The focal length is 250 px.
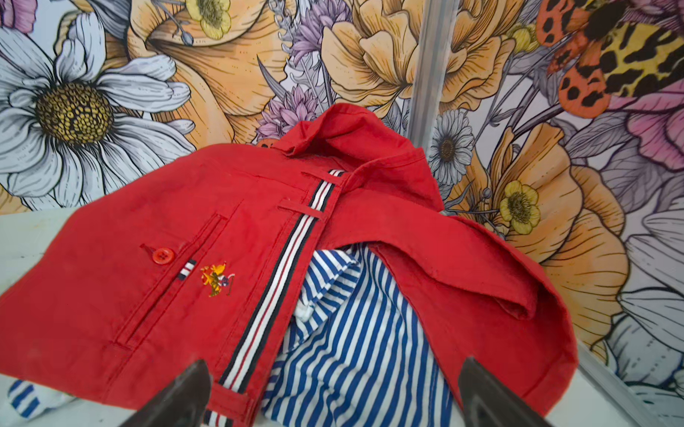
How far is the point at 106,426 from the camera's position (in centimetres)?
16.4

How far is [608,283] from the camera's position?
0.796 feet

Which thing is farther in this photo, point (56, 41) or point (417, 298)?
point (56, 41)

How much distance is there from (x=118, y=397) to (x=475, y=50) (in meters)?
0.514

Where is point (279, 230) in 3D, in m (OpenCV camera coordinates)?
(-0.062, 0.017, 0.244)

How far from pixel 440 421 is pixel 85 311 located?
25.3 centimetres

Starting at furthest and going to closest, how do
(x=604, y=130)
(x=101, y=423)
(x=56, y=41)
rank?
(x=56, y=41), (x=604, y=130), (x=101, y=423)

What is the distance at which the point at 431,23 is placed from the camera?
1.412 feet

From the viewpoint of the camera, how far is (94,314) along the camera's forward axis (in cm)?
16.4

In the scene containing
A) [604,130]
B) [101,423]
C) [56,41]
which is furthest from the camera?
[56,41]

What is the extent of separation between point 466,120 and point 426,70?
121mm

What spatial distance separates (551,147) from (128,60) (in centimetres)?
56.0

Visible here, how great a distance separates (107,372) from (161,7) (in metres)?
0.420

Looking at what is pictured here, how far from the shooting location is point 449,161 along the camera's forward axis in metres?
0.451

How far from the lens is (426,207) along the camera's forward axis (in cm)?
31.4

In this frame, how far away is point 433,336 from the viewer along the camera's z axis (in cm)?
19.5

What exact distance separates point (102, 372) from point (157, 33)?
1.336 ft

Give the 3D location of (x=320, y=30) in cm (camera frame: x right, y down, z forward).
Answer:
(-3.5, -26.7, 40.9)

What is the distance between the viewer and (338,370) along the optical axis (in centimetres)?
18.1

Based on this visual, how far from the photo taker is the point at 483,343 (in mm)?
199

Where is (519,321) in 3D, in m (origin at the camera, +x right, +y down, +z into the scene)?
(0.155, 0.089, 0.219)

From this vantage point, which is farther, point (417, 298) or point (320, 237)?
point (320, 237)

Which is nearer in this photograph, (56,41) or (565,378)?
(565,378)
